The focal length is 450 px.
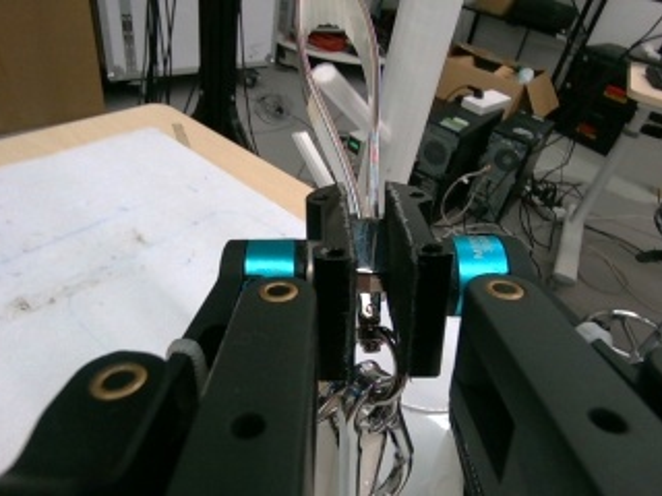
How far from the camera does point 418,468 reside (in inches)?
9.82

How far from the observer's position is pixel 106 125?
0.54 meters

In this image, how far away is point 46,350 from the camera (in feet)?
0.94

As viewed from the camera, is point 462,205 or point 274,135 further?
point 274,135

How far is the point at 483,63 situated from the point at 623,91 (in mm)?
689

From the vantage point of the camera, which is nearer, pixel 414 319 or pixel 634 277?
pixel 414 319

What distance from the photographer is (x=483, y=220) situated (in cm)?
165.9

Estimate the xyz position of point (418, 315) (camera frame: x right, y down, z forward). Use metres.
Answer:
(0.018, 0.013, 0.090)

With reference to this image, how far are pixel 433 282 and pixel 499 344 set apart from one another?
0.03 m

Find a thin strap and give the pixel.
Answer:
(367, 156)

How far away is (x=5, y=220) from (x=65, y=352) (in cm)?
16.1

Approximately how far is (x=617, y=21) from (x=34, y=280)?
9.685 ft

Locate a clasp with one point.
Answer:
[371,381]

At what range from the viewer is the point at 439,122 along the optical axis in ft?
4.80

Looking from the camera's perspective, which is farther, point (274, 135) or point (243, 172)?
point (274, 135)

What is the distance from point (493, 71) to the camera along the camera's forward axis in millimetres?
2281

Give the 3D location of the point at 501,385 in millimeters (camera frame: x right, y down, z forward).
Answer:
(24, 19, 63)

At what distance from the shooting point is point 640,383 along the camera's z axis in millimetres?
61

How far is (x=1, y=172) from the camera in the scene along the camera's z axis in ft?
1.38
